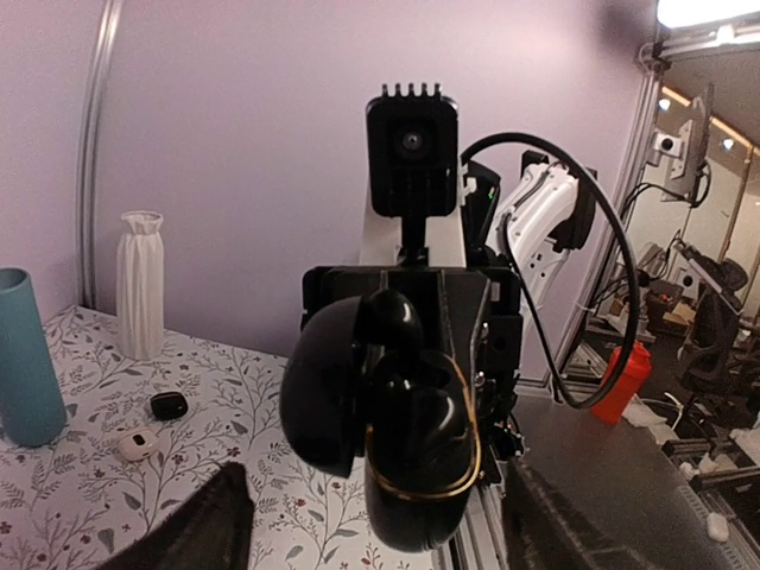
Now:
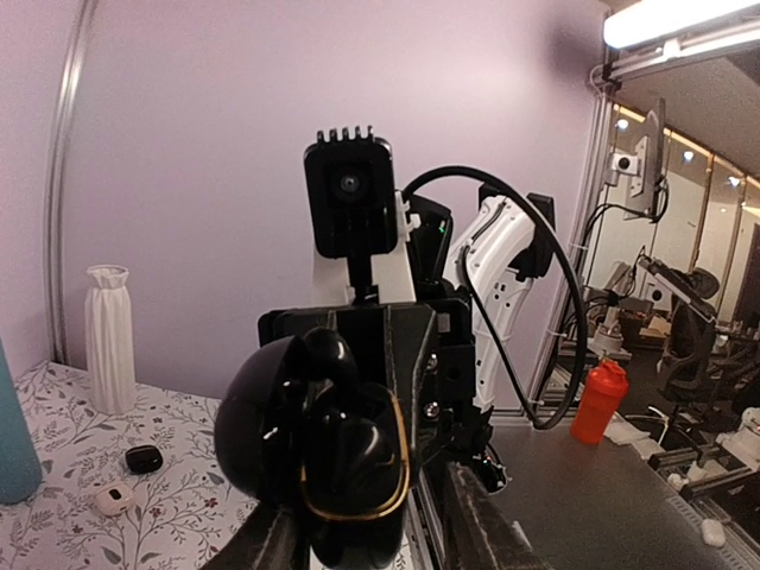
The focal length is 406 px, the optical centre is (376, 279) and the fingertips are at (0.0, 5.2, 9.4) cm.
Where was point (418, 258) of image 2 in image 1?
[471, 223]
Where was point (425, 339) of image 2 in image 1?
[481, 307]
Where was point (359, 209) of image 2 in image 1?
[420, 168]
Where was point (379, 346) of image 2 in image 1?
[434, 311]
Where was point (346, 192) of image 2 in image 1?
[407, 150]
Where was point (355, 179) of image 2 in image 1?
[418, 138]
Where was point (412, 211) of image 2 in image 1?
[469, 175]
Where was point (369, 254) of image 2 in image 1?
[426, 216]
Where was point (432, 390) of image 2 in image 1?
[481, 359]
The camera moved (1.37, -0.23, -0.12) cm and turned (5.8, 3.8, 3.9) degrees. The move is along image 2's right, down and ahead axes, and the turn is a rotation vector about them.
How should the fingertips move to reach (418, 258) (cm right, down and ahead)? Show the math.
Match in image 1: (471, 223)
Lens distortion: too large to triangulate
Depth: about 25.0 cm
Right of the camera = (x - centre x) * depth / focal length = (418 - 376) * 25.0 / 406 = 2.6 cm
Down from the camera = (y - centre y) * depth / focal length = (258 - 279) * 25.0 / 406 = -1.3 cm
From the fingertips = (right, down, depth) - fingertips = (2.6, -1.3, 25.0) - (0.0, 5.2, 9.4) = (2.6, -6.5, 15.6) cm
Between the fingers? no
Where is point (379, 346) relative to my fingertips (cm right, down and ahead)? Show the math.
Match in image 1: (434, 311)
Lens distortion: small
Corrected for the turn = (434, 311) rotated by (-5.8, -3.8, -3.9) degrees = (411, 349)
Disparity in x = 411 - 379 = 32 px
Pixels from centre = 411 - 376 = 35 px
Depth = (focal length * move right - pixels from centre * move ahead) / disparity = (406 * 1.37 - 35 * (-0.12)) / 32 = (556.22 - (-4.2)) / 32 = 560.42 / 32 = 17.5 cm
Right of the camera = (x - centre x) * depth / focal length = (379 - 376) * 17.5 / 406 = 0.1 cm
Down from the camera = (y - centre y) * depth / focal length = (346 - 279) * 17.5 / 406 = 2.9 cm
From the fingertips = (right, down, depth) - fingertips = (0.1, 2.9, 17.5) - (0.0, 5.2, 9.4) = (0.1, -2.3, 8.1) cm
Between the fingers? no
